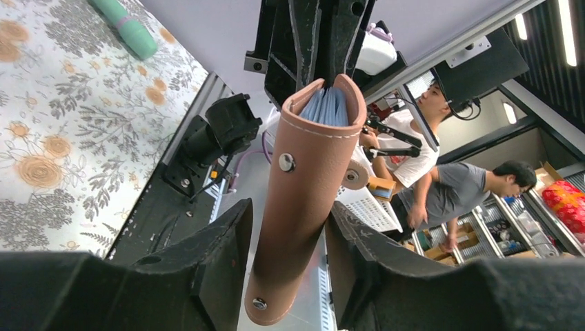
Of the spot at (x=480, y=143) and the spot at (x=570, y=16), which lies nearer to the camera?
The spot at (x=570, y=16).
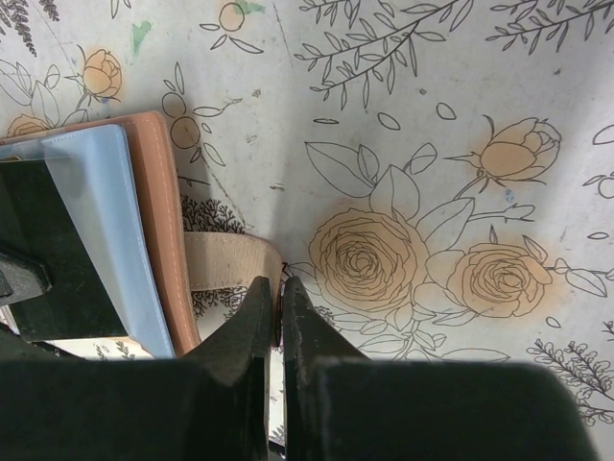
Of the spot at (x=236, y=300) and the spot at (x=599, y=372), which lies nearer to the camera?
The spot at (x=599, y=372).
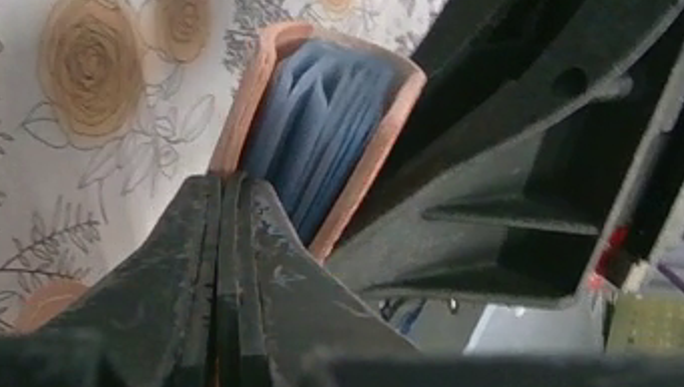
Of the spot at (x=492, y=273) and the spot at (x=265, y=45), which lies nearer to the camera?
The spot at (x=265, y=45).
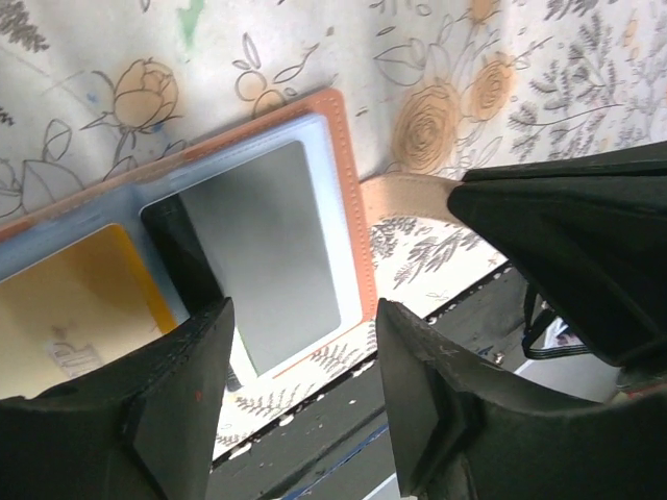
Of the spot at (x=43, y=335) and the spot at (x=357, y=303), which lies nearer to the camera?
The spot at (x=43, y=335).
